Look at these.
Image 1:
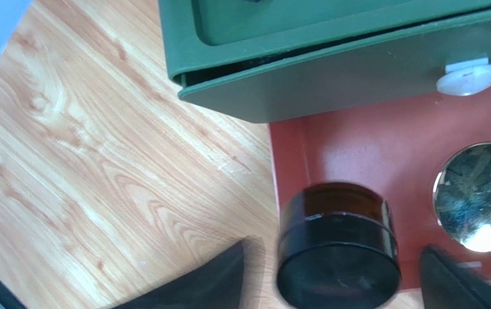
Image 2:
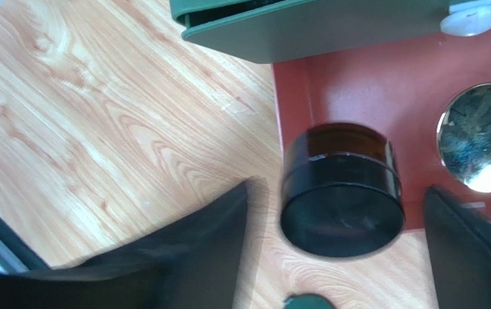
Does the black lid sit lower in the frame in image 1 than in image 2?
yes
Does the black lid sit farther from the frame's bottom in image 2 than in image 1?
yes
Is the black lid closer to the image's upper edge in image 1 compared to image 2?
no
